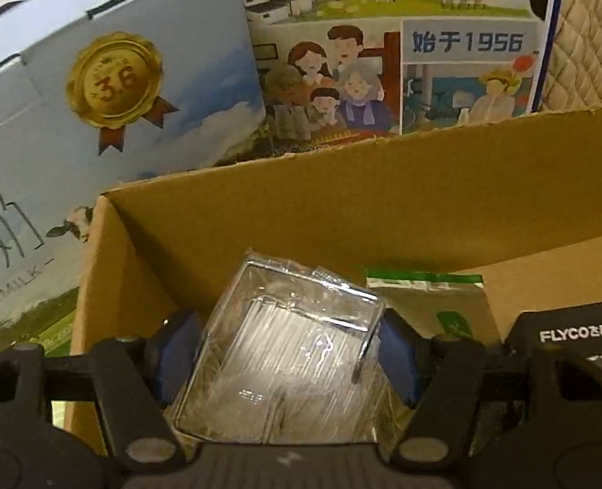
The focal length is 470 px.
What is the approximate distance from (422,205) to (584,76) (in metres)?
0.438

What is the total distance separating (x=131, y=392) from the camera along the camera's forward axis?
0.256 ft

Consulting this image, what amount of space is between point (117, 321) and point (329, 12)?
0.674 ft

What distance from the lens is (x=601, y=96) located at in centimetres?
53.6

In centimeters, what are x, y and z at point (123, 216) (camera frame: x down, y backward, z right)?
(-1.2, -20.3, -8.1)

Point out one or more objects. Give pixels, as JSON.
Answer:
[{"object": "clear plastic case", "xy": [295, 337]}]

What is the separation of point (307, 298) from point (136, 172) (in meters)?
0.122

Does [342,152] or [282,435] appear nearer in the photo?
[282,435]

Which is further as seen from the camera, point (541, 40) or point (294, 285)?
point (541, 40)

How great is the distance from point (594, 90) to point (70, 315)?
0.649 metres

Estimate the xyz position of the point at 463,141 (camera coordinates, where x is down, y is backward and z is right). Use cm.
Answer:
(-4.5, -19.3, 7.2)

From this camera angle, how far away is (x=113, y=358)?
9.0 centimetres

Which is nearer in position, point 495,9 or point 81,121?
point 81,121

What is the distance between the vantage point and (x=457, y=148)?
0.197 metres

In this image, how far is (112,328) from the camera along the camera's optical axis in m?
0.174

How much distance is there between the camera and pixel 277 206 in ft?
0.698

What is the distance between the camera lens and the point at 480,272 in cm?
28.6

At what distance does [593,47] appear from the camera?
0.461 metres
